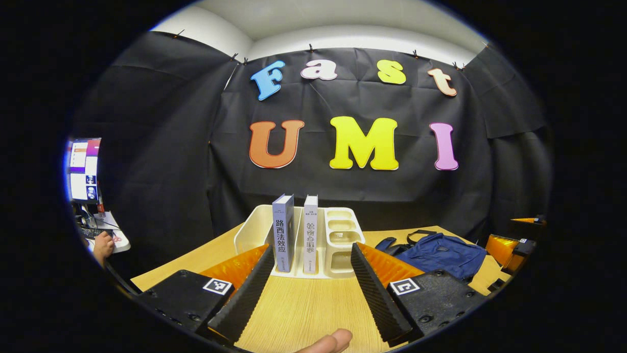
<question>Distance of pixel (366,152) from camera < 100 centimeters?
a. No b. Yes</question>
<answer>b</answer>
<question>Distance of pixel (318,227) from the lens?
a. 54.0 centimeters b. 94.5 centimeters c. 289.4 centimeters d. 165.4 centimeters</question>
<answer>a</answer>
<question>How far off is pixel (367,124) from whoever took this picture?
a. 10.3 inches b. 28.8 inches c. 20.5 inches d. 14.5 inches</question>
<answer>b</answer>
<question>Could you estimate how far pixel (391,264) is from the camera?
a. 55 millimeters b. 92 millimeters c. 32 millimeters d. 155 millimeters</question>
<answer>b</answer>
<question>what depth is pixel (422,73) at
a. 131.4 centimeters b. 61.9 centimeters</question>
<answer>b</answer>
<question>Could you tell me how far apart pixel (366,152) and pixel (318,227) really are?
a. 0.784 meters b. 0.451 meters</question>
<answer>b</answer>
